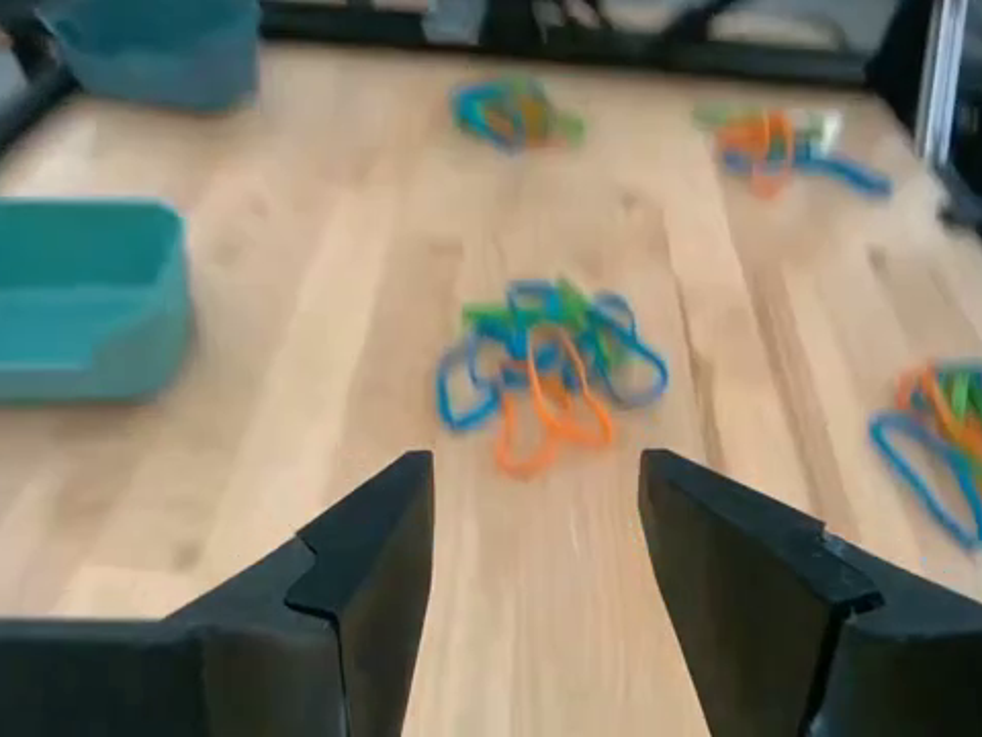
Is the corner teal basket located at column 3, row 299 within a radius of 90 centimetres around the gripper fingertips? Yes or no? yes
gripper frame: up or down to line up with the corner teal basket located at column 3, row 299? down
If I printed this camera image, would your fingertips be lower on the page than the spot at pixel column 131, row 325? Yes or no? yes
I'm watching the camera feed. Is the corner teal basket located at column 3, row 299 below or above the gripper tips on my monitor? above
